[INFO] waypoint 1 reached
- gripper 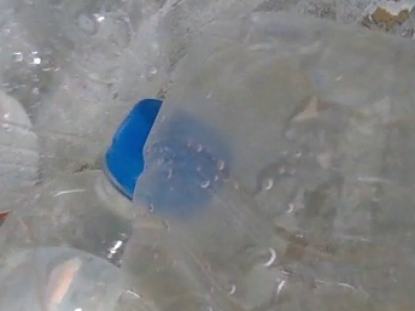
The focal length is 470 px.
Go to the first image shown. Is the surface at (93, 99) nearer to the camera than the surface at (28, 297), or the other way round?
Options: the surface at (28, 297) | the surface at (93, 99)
the surface at (28, 297)
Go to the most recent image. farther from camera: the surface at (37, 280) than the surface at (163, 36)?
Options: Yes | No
No
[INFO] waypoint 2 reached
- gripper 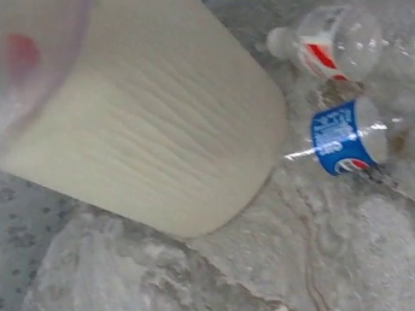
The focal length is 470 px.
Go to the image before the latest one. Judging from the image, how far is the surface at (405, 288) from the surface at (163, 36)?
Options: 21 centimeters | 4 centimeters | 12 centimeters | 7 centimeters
12 centimeters
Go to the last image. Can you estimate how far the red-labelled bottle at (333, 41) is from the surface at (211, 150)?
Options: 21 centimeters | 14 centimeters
14 centimeters
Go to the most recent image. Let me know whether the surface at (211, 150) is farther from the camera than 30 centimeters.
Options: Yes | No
Yes
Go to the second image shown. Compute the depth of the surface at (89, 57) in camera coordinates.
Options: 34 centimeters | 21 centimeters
34 centimeters
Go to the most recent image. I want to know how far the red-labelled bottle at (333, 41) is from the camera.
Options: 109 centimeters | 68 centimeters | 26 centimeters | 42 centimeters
42 centimeters
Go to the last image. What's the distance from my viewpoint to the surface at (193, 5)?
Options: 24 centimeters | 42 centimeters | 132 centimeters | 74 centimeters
42 centimeters
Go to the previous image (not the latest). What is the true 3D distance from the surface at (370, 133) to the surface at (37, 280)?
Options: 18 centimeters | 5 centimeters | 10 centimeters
10 centimeters
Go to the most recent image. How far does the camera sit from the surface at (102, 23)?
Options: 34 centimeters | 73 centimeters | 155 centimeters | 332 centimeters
34 centimeters
